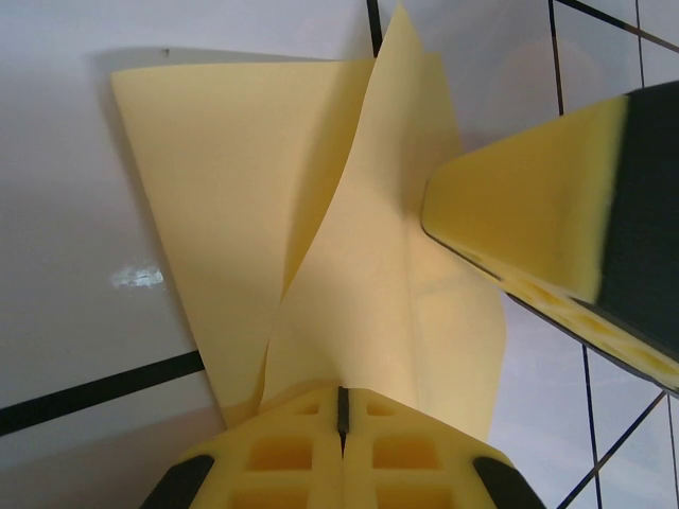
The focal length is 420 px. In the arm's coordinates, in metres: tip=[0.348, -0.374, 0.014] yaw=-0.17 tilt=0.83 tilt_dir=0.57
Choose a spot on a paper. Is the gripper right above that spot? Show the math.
Paper: at (246, 147)
Spot straight below the gripper: (331, 405)
Error right in the image ~ -0.023 m
Error up in the image ~ 0.056 m
Image right, in the arm's axes = (cos(yaw), sin(yaw)) = (cos(-0.17), sin(-0.17)) = (0.986, -0.169)
Image up, in the arm's axes = (-sin(yaw), cos(yaw)) = (0.169, 0.986)
Move = error right * image right + error up * image up = -0.023 * (0.986, -0.169) + 0.056 * (0.169, 0.986) = (-0.013, 0.059) m
New position = tip + move = (0.348, -0.374) + (-0.013, 0.059) = (0.335, -0.315) m
Length of the move = sqrt((-0.013)**2 + 0.059**2) = 0.060 m
Lined up (within 0.02 m)? 0.060 >= 0.02, so no
